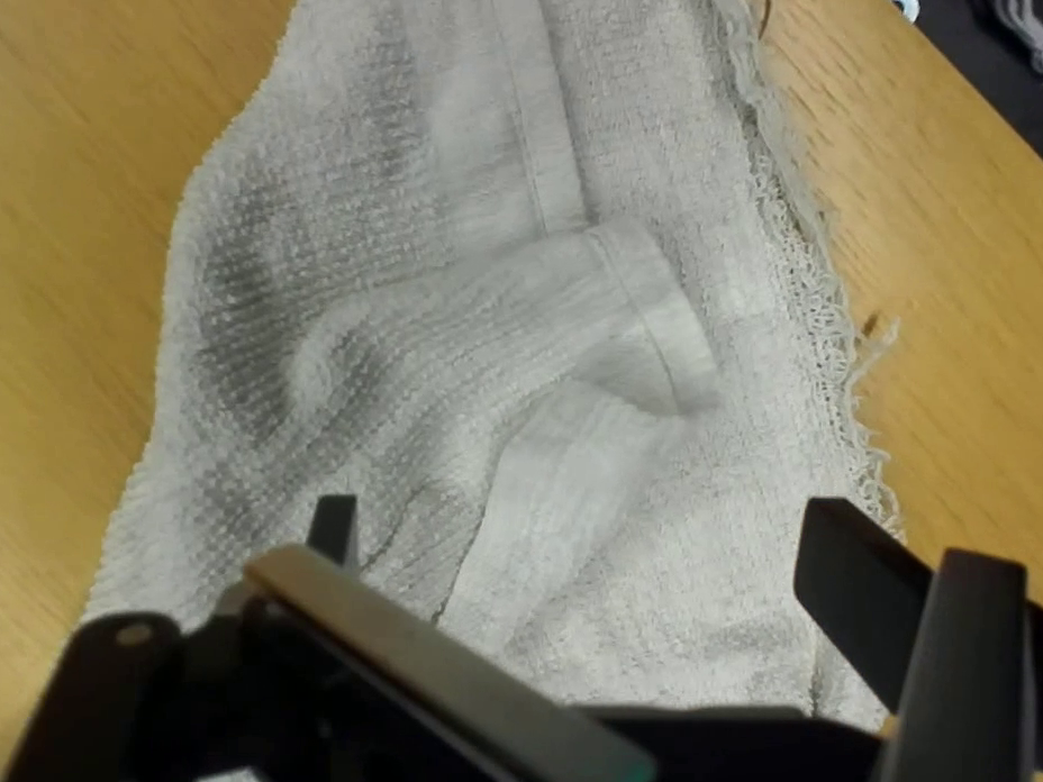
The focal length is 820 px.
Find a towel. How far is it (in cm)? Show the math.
Position in the image: (509, 327)
Edges: (163, 310), (851, 367)
Size in pixels = sqrt((851 - 163)^2 + (367 - 310)^2) = 690 px
Real size ≈ 20.8 cm
Depth = focal length * real size / size in pixels = 820 * 20.8 / 690 = 24.7 cm
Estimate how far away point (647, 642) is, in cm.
27.6
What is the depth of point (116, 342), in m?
0.286
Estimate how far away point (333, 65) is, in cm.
26.1
